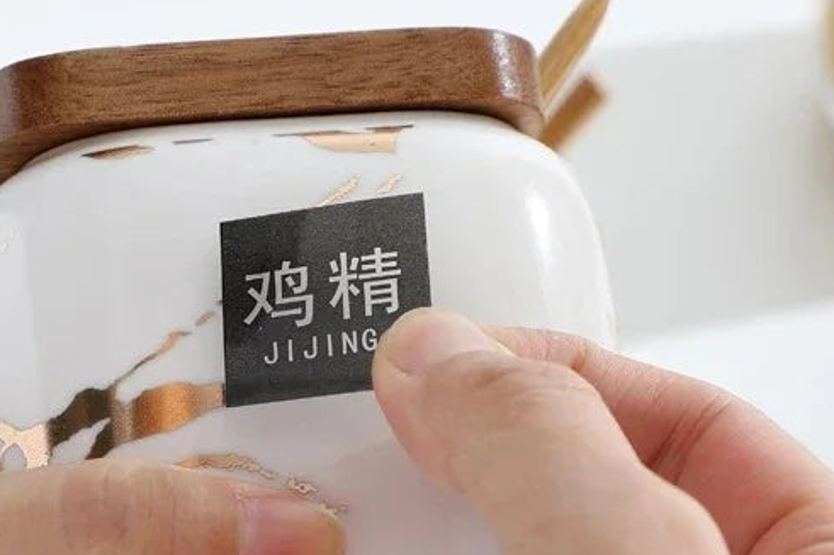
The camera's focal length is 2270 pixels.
* **the black label width across:** 26 millimeters
* **the walnut wood lid @ (253, 84) distance from viewpoint:** 331 millimeters
* **the black label estimated length:** 38 millimeters
